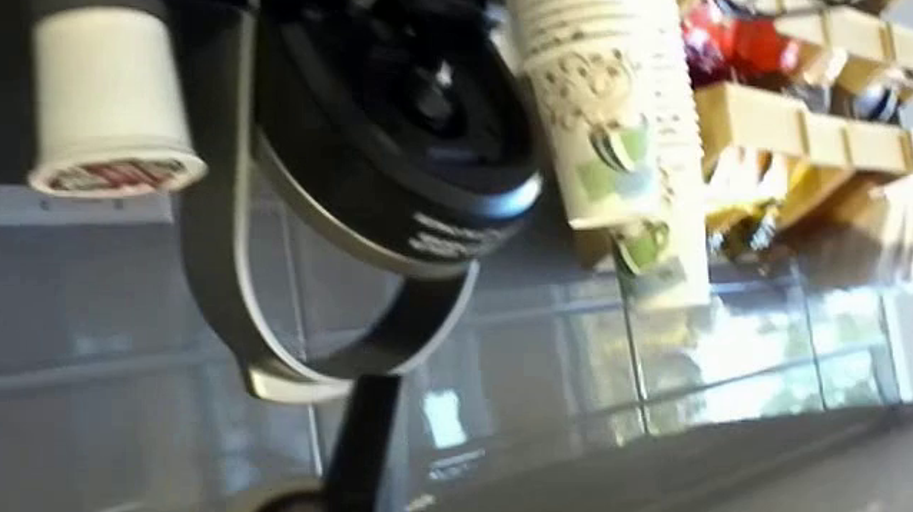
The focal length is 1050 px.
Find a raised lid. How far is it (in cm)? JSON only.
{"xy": [407, 110], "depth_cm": 34.4}
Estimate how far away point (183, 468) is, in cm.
65.9
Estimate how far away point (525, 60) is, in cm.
67.2
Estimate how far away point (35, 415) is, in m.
0.594
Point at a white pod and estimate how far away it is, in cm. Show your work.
Pixel: (113, 97)
Endpoints: (35, 102), (183, 102)
Size in the image = 183 - 35 = 148 px
Physical size ≈ 4.2 cm
Distance = focal length · physical size / size in the image = 1050 · 4.2 / 148 = 29.8 cm
